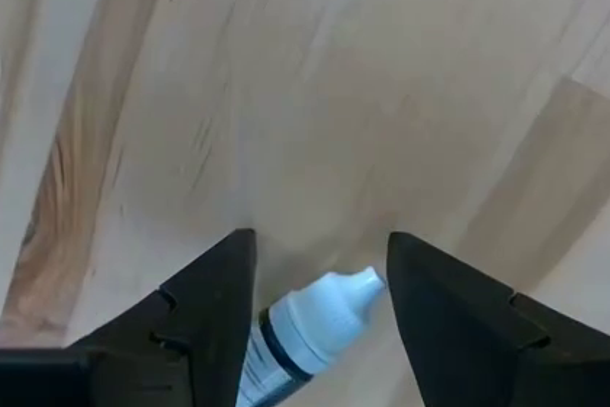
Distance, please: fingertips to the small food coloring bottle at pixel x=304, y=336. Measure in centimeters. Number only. 2.0
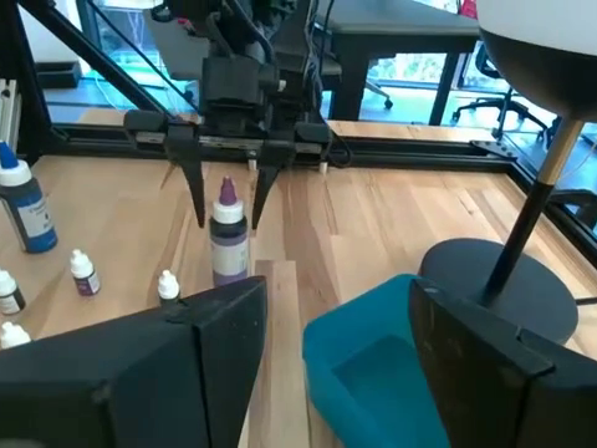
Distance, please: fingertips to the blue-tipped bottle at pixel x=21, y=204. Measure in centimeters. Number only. 39.3
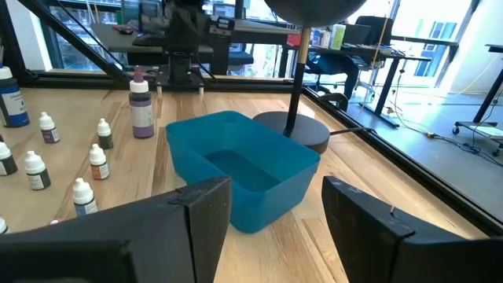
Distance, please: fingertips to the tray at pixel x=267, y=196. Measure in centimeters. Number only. 13.9
